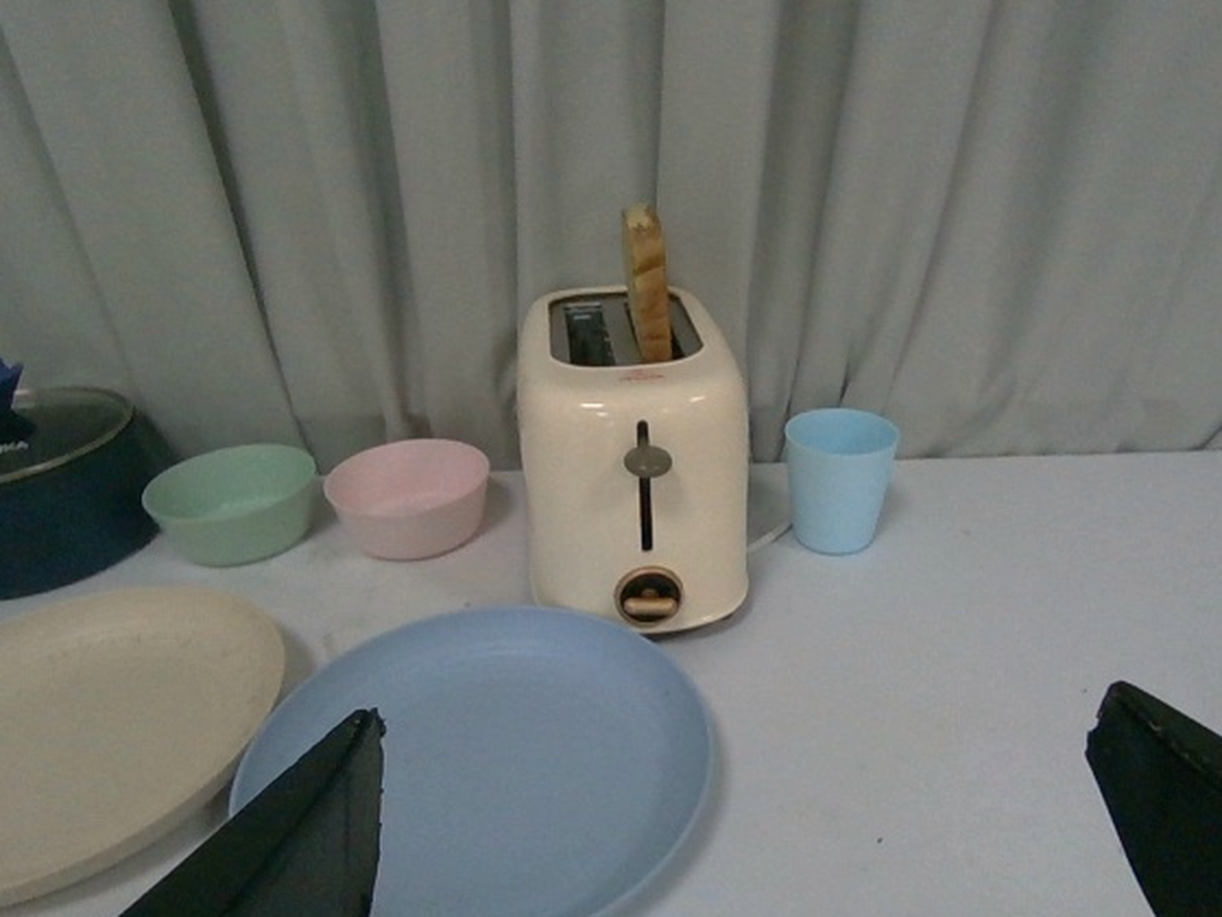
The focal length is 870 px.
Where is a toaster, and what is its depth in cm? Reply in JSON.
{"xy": [633, 448], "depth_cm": 45.8}
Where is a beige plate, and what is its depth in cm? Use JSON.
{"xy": [94, 715], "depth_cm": 47.4}
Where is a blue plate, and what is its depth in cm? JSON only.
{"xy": [546, 739], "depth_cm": 45.4}
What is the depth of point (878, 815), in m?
0.41
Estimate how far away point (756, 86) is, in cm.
53.1
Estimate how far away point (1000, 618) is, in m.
0.54
